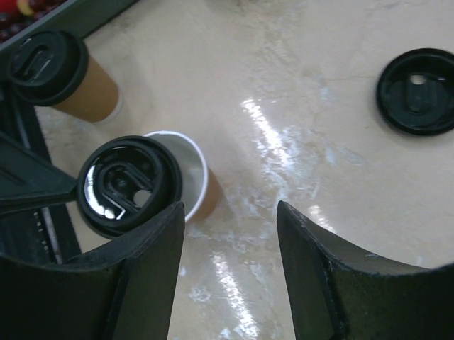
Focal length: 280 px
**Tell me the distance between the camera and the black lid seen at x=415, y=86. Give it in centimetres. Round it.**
29 cm.

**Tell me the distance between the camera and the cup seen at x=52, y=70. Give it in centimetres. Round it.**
27 cm.

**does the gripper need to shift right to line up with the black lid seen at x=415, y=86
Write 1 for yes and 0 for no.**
1

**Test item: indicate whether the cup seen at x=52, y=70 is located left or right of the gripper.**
Left.

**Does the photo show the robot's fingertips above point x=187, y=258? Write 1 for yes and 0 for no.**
1.

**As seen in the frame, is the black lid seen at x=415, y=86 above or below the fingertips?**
Above.

